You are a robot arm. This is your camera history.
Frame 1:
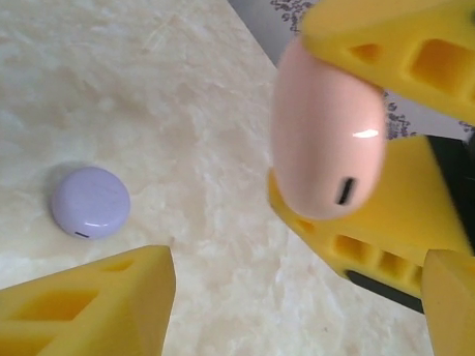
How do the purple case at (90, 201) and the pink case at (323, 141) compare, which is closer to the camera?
The pink case

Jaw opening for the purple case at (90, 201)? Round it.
Roughly 5cm

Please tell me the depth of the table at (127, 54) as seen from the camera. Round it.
Roughly 40cm

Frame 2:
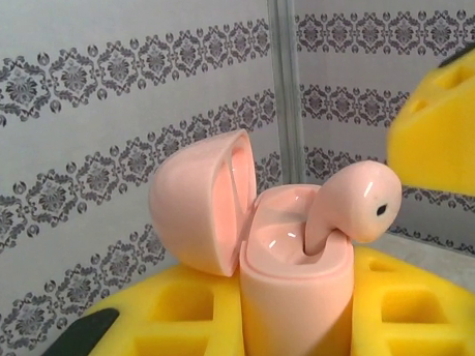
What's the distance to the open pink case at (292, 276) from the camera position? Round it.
Roughly 6cm

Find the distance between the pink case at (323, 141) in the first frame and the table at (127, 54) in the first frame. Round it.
Roughly 37cm

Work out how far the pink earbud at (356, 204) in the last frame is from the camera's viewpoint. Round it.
Roughly 8cm

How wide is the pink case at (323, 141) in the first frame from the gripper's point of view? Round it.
Roughly 3cm

